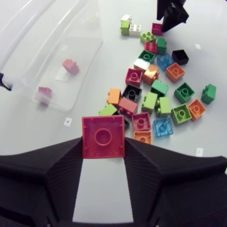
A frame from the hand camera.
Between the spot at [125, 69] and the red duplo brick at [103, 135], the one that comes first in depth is the red duplo brick at [103, 135].
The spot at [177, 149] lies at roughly 25.2 centimetres from the camera.
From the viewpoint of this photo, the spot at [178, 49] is 32.4 centimetres away.
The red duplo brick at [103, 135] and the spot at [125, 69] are 25.1 centimetres apart.
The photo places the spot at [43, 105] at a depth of 32.2 centimetres.
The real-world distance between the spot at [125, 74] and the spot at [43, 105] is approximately 21.2 centimetres.
